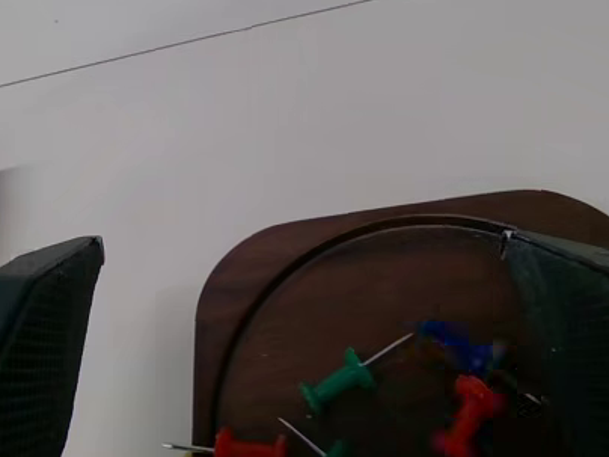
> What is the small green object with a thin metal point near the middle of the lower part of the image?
A pushpin
> For my depth test, please say which of point [365, 383] and point [267, 52] is the farther object. Answer in a sentence.
In this photo, of point [365, 383] and point [267, 52], the more distant one is point [267, 52].
> How far is point [113, 68] from where the picture was taken? (Unit: meters) Answer in a sentence.
In this image, the depth of point [113, 68] is roughly 0.211 metres.
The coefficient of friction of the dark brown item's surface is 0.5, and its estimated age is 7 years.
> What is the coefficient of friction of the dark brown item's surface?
0.5
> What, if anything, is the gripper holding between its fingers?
Nothing
> depth of the dark brown tray at pixel [267, 338]
(Unit: meters) Answer in a sentence.
The range from the camera to the dark brown tray at pixel [267, 338] is 0.140 metres.
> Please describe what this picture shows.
A dark brown wooden tray holding several colourful pushpins rests on a white surface, with dark gripper fingers visible at the left and right edges.
